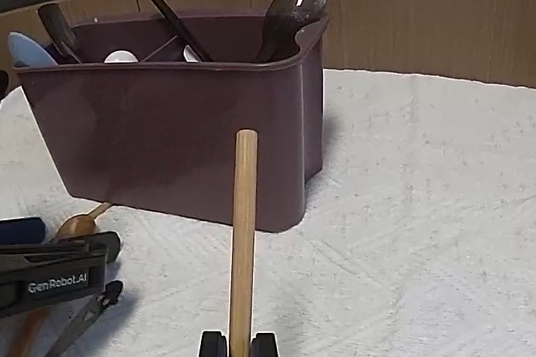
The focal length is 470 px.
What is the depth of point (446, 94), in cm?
35.7
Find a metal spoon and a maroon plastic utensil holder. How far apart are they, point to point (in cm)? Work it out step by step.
Metal spoon: pixel (301, 2), depth ~ 24.1 cm
Maroon plastic utensil holder: pixel (142, 134), depth ~ 25.4 cm
Difference in the image plane ~ 11.8 cm
Depth difference = 25.4 - 24.1 = 1.3 cm
Distance = sqrt(difference in the image plane**2 + depth difference**2) = sqrt(11.8**2 + 1.3**2) = 11.9 cm
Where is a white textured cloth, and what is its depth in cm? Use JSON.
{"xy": [435, 294], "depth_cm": 22.2}
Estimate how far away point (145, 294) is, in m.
0.254
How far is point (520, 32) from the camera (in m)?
0.325
